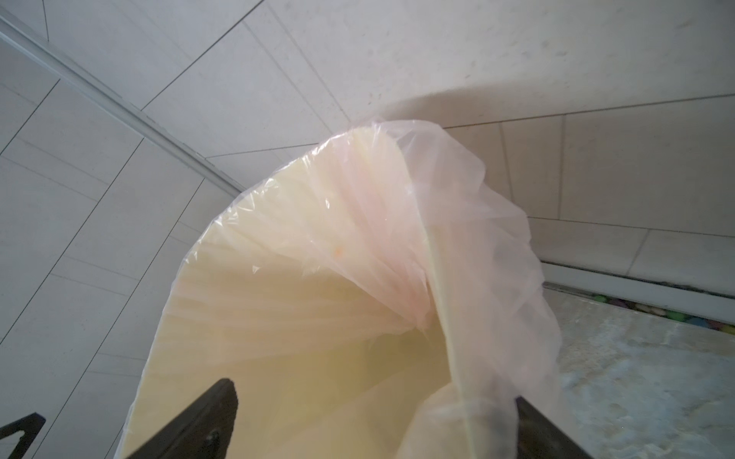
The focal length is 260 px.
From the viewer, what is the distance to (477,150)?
0.728 ft

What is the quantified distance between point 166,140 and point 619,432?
825 millimetres

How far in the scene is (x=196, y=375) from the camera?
20.7 cm

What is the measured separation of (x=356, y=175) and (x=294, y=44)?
12.7 centimetres

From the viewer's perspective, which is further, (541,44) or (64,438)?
(64,438)

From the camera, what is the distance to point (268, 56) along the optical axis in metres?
0.233

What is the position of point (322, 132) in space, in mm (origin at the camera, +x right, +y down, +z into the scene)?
(-38, -128, 303)

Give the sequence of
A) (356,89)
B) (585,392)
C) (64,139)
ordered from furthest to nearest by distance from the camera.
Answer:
(64,139) → (585,392) → (356,89)

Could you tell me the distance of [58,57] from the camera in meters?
0.440

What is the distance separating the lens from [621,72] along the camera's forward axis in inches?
5.30

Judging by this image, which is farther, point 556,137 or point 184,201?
point 184,201

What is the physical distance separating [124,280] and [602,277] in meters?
0.843

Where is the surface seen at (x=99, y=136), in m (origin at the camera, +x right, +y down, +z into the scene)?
(-0.503, -0.209, 0.510)

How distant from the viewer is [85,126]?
19.48 inches

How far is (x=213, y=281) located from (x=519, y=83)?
10.74 inches

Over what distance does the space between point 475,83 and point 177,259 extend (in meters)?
0.724

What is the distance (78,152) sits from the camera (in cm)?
49.5

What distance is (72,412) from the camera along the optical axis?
1.812 ft

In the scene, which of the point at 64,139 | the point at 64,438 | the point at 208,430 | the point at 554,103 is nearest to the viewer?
the point at 208,430

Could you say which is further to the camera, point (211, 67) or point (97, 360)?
point (97, 360)

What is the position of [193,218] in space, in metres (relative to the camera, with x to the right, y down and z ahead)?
(-0.410, -0.071, 0.659)

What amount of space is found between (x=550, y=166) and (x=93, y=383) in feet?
2.909

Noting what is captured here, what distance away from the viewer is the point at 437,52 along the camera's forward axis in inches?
6.55
